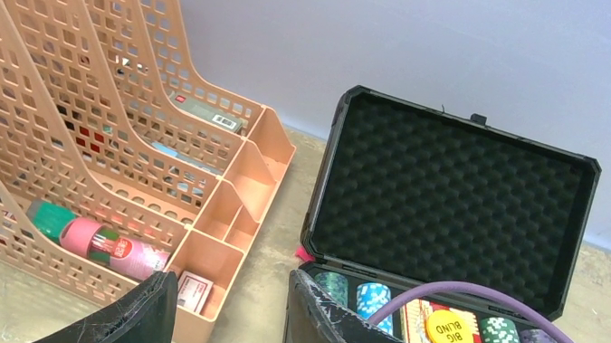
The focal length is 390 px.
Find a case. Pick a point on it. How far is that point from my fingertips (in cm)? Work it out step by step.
Where the fingertips would meet: pixel (231, 279), depth ≈ 14.8 cm
Case: pixel (450, 200), depth ≈ 48.2 cm
Ahead = object depth - fingertip depth = 48.2 - 14.8 = 33.4 cm
Right of the fingertips ≈ 25.5 cm
Down from the fingertips ≈ -4.1 cm
Distance = √(ahead² + right² + down²) = √(33.4² + 25.5² + (-4.1)²) = 42.2 cm
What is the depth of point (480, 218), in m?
0.485
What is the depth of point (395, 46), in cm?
55.2
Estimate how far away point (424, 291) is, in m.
0.446
